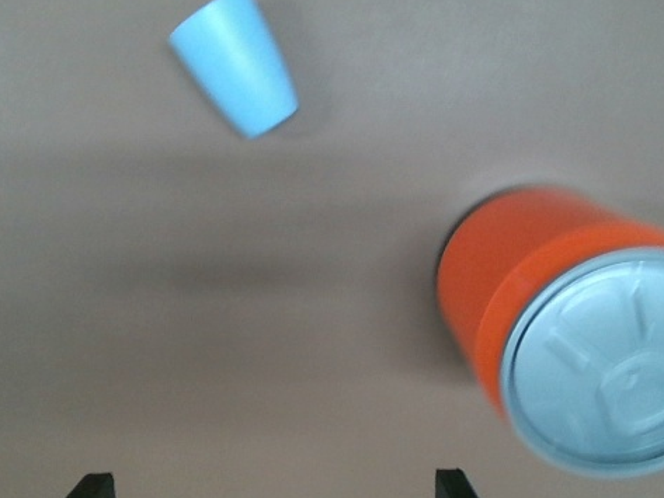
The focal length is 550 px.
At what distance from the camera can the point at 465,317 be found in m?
0.44

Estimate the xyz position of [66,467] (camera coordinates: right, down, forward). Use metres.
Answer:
(-0.320, 0.264, 0.626)

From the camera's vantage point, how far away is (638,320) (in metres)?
0.35

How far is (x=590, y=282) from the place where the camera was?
0.34 meters

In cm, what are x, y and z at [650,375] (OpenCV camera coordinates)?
(20.9, 8.3, 35.8)

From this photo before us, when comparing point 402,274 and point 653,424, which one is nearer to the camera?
point 653,424

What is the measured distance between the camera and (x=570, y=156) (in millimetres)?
522

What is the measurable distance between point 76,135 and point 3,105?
0.07m

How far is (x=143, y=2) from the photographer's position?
0.49 metres

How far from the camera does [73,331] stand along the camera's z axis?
57.9 centimetres

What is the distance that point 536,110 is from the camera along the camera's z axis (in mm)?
512

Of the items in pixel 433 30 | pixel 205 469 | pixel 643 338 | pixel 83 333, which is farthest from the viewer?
pixel 205 469

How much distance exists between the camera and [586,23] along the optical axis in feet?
1.62

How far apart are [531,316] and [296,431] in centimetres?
34.7

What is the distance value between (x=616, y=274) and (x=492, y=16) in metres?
0.27

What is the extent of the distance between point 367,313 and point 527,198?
0.19 meters

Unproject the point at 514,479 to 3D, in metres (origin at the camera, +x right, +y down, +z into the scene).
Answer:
(0.211, 0.267, 0.619)

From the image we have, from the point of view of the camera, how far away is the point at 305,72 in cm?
50.8

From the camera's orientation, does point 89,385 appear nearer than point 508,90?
No

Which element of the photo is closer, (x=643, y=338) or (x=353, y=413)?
(x=643, y=338)

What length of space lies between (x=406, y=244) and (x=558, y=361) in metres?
0.22

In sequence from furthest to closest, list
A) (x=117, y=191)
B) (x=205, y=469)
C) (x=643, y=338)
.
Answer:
(x=205, y=469), (x=117, y=191), (x=643, y=338)

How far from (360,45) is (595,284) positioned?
0.29 metres
